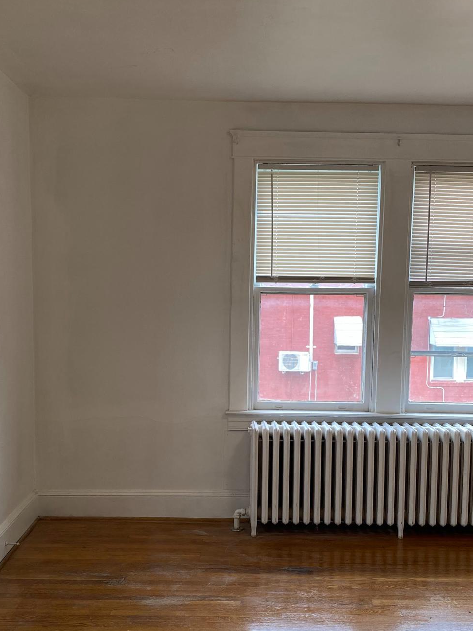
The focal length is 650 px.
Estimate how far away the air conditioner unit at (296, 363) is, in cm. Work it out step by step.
Endpoints: (278, 361), (312, 361)
Physical size ≈ 24.6 cm
Apparent size = 312 - 278 = 34 px
Distance from the camera = focal length × physical size / apparent size = 650 × 24.6 / 34 = 470.3 cm
